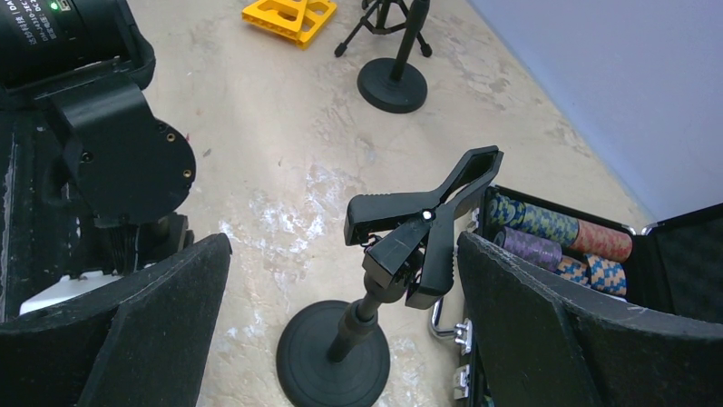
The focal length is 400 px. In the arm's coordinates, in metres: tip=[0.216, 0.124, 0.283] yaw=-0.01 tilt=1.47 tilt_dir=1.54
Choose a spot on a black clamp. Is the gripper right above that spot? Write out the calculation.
Black clamp: pixel (409, 256)
Spot straight below the gripper: (293, 400)
Gap right in the image ≈ 0.027 m
Gap up in the image ≈ 0.005 m
Image right, in the arm's axes = (cos(yaw), sin(yaw)) = (cos(-0.01), sin(-0.01)) = (1.000, -0.010)
Image up, in the arm's axes = (-sin(yaw), cos(yaw)) = (0.010, 1.000)
Move = gap right × image right + gap up × image up = 0.027 × (1.000, -0.010) + 0.005 × (0.010, 1.000) = (0.027, 0.005) m
New position = tip + move = (0.216, 0.124) + (0.027, 0.005) = (0.243, 0.129) m
Distance to move = √(0.027² + 0.005²) = 0.027 m
Lined up (within 0.02 m)? 0.027 ≥ 0.02, so no
